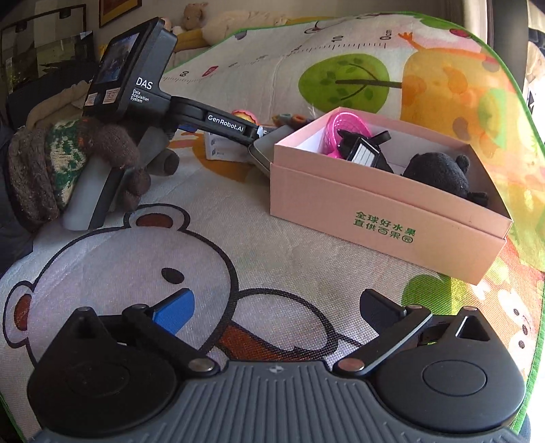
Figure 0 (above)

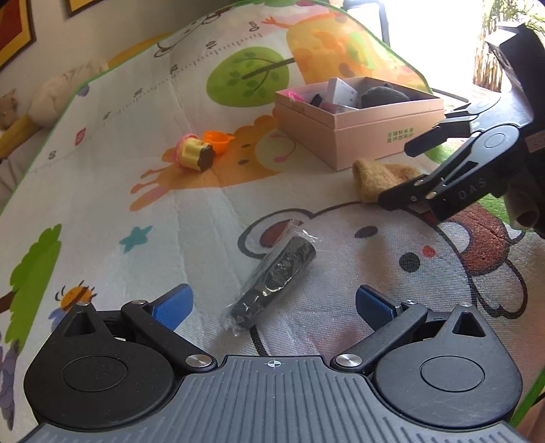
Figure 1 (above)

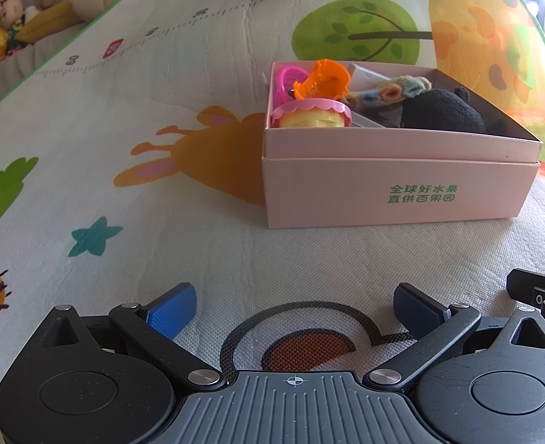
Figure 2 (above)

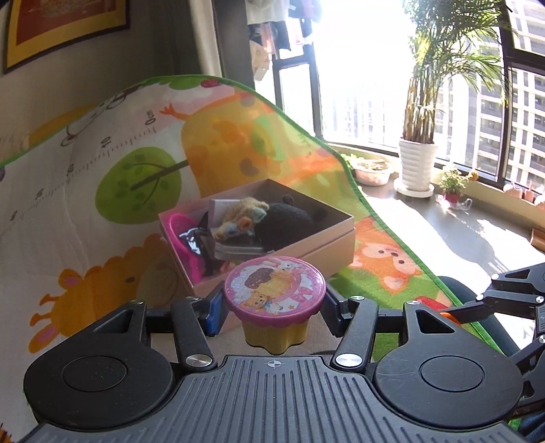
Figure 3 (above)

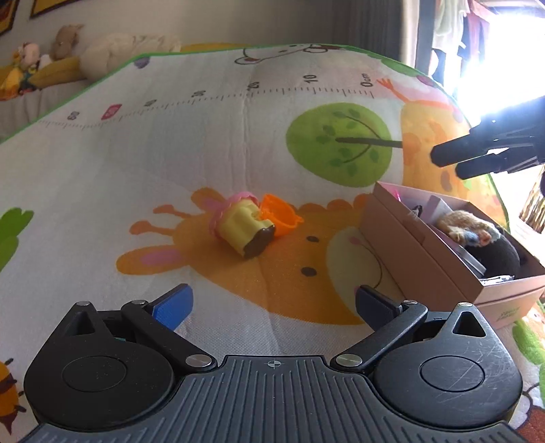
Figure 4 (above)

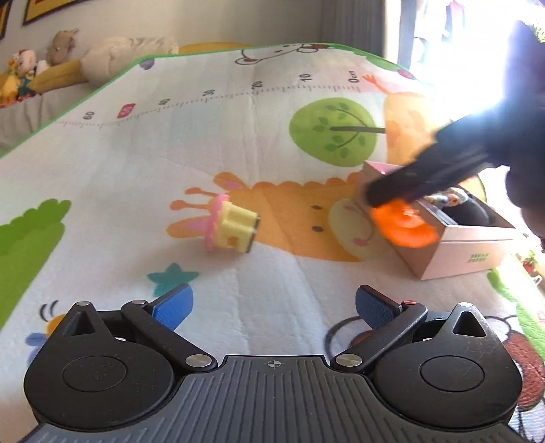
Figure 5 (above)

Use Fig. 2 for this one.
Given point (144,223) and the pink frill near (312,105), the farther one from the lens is point (144,223).
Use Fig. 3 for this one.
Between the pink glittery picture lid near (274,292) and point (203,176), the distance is 14 inches.
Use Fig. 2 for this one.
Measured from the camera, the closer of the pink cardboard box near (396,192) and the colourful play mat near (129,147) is the pink cardboard box.
